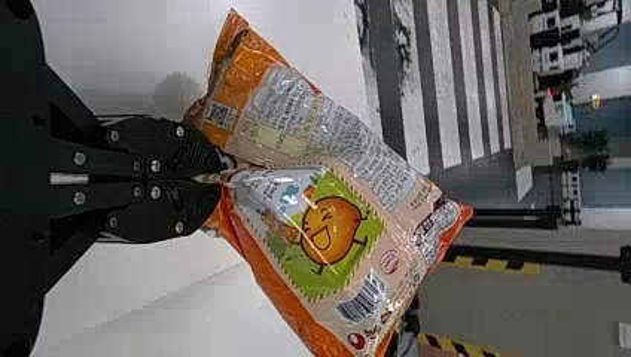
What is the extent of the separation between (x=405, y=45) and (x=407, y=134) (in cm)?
70.1

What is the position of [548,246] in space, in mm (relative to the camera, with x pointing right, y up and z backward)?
(1449, -440, -2038)

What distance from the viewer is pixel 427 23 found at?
112.25 inches

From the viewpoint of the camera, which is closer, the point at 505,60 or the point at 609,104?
the point at 505,60

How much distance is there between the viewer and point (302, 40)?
454 millimetres

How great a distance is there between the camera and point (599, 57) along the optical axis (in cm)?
1125.4

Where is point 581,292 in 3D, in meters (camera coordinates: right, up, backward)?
(1.382, -0.612, -1.700)

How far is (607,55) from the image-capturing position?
36.454 ft

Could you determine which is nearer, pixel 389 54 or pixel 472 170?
pixel 389 54

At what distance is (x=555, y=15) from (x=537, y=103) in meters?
1.900

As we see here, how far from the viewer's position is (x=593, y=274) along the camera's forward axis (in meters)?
1.667

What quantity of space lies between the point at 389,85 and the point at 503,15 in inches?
183.57

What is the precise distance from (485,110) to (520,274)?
3020mm

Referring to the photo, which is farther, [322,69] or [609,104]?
[609,104]

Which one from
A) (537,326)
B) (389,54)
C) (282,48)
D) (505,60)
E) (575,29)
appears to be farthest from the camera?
(575,29)

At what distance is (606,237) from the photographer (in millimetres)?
2084

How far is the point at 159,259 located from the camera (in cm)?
29.4

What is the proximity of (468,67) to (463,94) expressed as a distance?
0.456 metres

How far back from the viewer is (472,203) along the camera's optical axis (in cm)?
363.9

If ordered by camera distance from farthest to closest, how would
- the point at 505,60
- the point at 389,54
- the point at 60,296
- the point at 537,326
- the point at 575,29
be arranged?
the point at 575,29 > the point at 505,60 > the point at 389,54 > the point at 537,326 > the point at 60,296

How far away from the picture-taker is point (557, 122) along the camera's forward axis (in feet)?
24.546

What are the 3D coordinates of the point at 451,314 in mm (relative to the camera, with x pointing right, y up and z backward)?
(877, -922, -2151)

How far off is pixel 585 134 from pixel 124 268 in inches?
587.68
